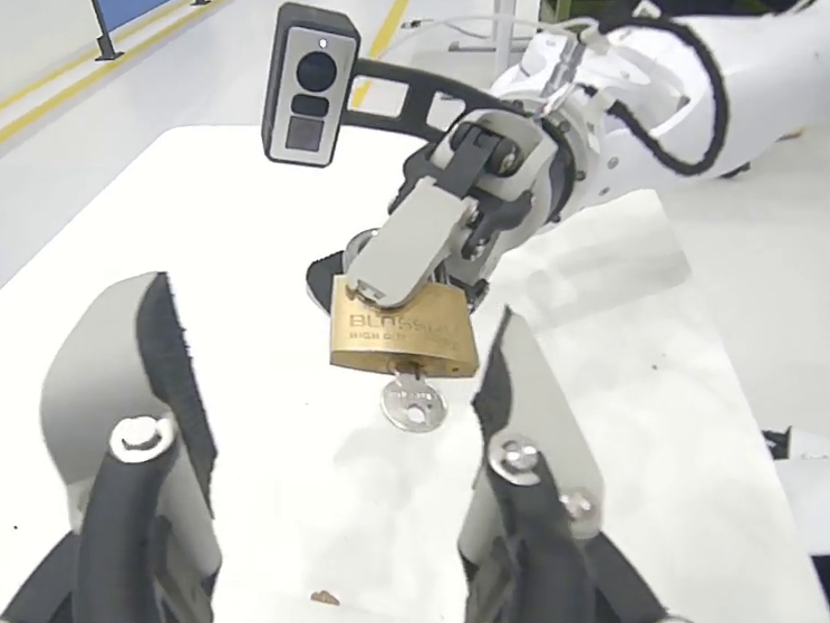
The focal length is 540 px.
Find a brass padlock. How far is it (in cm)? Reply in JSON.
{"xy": [403, 332], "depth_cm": 16.0}
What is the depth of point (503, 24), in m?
2.14
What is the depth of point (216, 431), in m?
0.35
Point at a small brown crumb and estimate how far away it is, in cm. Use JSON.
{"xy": [324, 598], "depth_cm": 26.4}
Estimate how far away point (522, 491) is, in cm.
8.7
